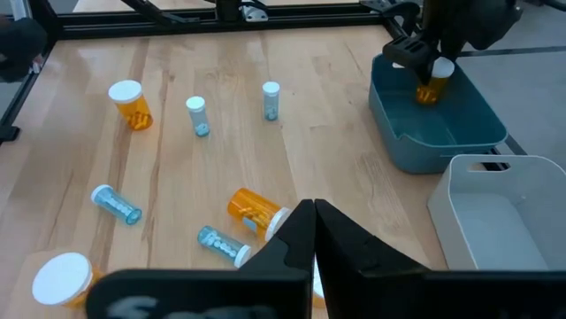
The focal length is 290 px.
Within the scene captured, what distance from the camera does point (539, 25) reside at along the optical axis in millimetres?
2501

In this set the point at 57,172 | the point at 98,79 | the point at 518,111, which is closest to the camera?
the point at 57,172

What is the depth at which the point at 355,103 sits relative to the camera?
1.681 feet

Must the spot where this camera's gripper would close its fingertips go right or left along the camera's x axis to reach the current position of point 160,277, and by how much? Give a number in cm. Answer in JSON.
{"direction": "left", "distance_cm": 2.6}

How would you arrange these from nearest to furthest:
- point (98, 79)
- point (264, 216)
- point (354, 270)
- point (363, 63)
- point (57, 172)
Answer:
point (354, 270) → point (264, 216) → point (57, 172) → point (98, 79) → point (363, 63)

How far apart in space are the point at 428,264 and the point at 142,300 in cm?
38.0

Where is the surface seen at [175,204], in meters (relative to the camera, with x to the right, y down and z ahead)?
(-0.143, 0.056, 0.377)

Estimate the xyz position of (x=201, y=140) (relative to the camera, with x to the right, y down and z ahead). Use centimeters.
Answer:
(-12.9, -3.2, 44.5)

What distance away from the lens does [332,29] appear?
663 millimetres

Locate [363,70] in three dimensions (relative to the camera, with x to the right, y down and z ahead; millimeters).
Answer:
(158, -182, 574)

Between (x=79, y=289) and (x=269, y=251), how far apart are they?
10.84 inches

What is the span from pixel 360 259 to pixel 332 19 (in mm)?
699

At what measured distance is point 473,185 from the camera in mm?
388

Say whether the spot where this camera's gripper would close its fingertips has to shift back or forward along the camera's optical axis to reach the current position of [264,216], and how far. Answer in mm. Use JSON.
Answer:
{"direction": "forward", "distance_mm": 220}

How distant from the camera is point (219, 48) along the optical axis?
596 mm

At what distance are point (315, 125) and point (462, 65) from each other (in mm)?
2120

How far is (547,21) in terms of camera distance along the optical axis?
2.54 meters

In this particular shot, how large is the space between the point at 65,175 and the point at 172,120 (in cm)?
16.4

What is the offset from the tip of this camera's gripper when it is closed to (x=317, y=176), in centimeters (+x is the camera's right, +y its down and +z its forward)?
(3.8, 0.4, 30.5)

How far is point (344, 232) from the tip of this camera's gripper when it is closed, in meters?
0.03

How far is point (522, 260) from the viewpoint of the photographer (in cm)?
34.9

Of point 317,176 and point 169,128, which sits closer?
point 317,176

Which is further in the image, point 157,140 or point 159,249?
point 157,140

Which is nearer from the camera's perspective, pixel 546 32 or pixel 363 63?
pixel 363 63

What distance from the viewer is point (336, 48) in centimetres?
61.6

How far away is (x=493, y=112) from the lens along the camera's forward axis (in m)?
0.39

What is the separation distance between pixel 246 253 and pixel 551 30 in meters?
3.38
